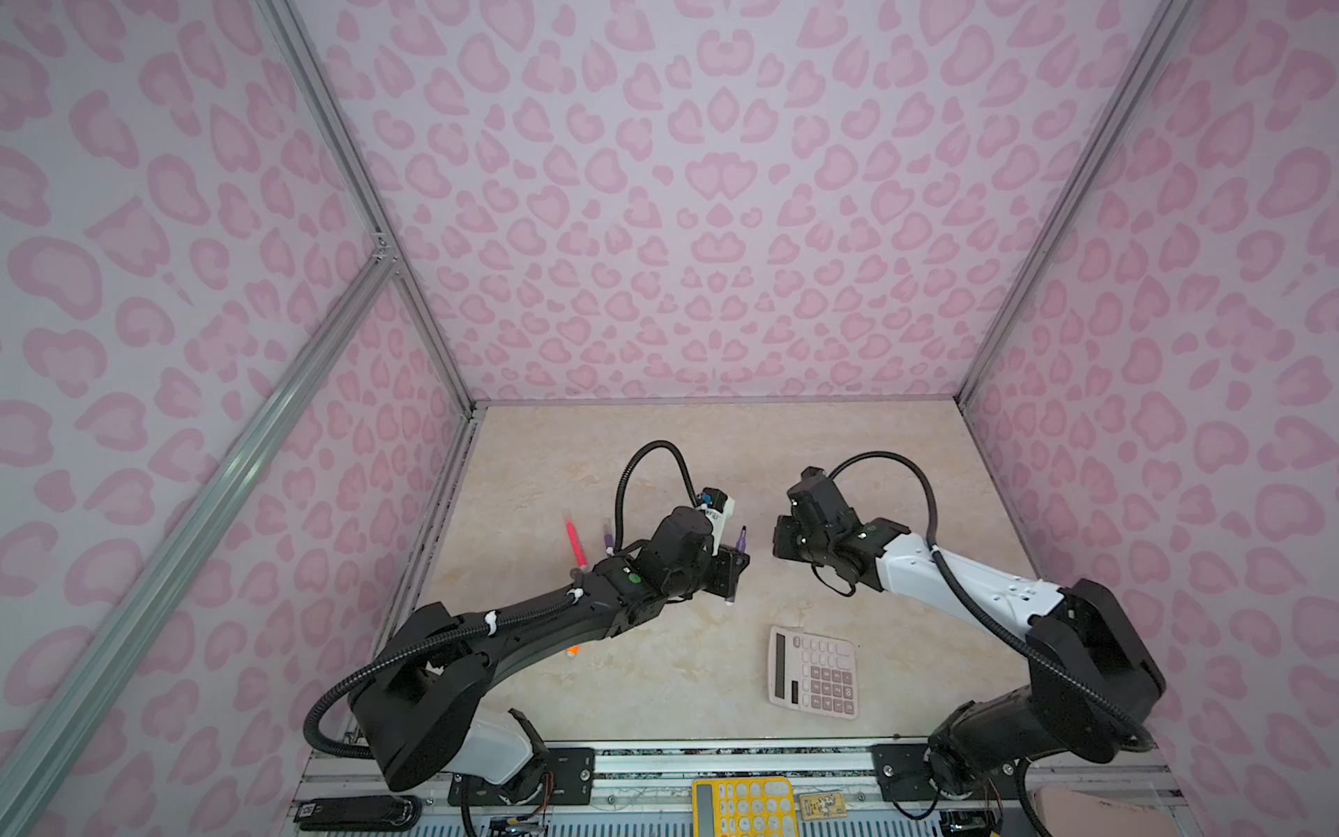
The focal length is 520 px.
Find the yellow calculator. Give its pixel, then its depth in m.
(746, 803), 0.715 m
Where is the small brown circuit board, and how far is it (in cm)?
(813, 804), 71.5 cm
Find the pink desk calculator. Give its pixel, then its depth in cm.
(810, 672), 82.3 cm
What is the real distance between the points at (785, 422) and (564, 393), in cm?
52.9
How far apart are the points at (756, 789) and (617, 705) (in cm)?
23.5
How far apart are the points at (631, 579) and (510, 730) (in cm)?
22.2
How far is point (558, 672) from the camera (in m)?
0.846
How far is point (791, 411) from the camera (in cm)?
122.0
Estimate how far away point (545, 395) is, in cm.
125.2
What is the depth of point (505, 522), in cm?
103.2
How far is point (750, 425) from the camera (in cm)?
119.3
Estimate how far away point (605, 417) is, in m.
1.216
